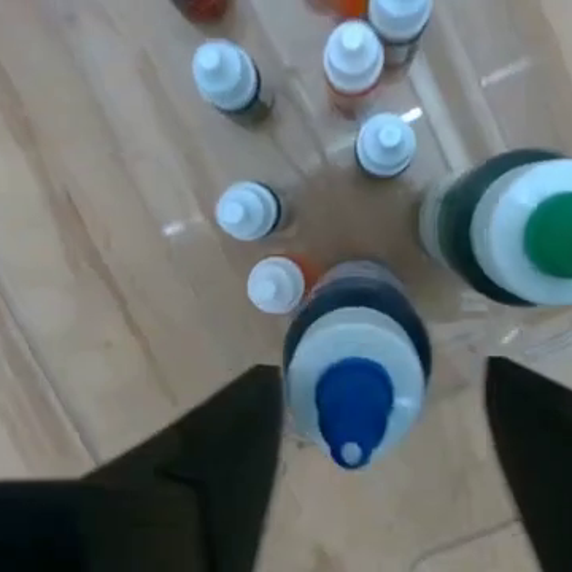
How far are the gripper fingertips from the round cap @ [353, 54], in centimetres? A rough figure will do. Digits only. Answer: 10
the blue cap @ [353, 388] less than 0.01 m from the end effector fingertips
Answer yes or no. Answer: No
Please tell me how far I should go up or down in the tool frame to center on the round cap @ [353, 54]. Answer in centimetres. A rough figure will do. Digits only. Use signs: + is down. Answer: -7
